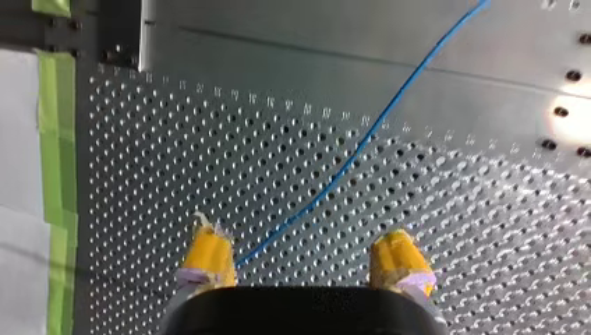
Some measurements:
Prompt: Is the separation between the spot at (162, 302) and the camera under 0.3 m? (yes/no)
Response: no

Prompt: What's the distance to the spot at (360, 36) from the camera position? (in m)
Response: 0.395 m

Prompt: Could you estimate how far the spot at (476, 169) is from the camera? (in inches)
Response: 15.9 in

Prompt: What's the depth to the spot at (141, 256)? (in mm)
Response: 529 mm

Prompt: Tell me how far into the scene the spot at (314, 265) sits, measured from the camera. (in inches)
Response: 18.7 in

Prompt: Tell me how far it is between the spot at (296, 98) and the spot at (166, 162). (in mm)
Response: 172 mm

